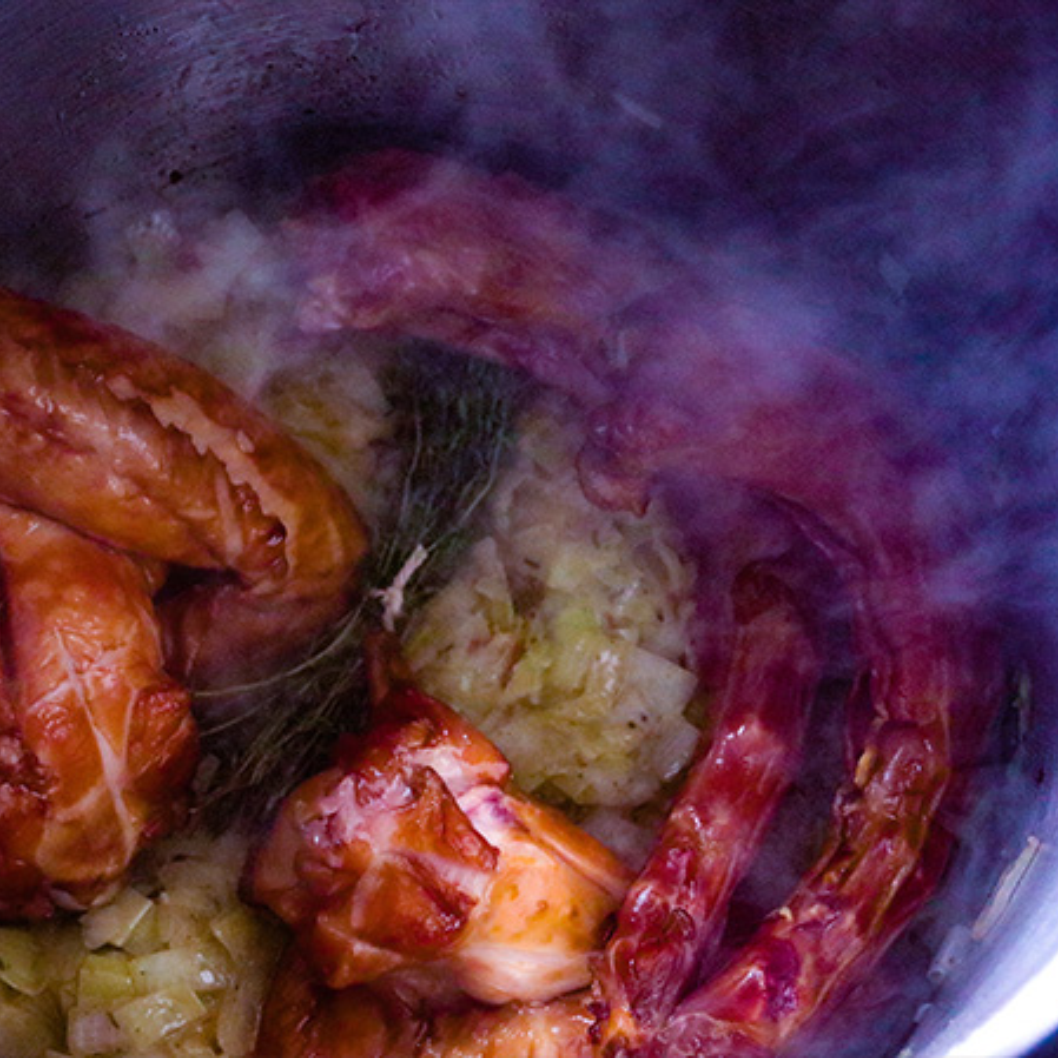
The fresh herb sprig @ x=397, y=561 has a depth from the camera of 15.5 in.
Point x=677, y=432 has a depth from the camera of 14.8 in.
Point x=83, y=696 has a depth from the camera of 13.3 in.
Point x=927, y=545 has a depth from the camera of 14.6 in.
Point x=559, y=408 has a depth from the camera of 16.0 in.
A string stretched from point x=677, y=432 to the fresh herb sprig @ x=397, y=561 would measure 2.6 in.
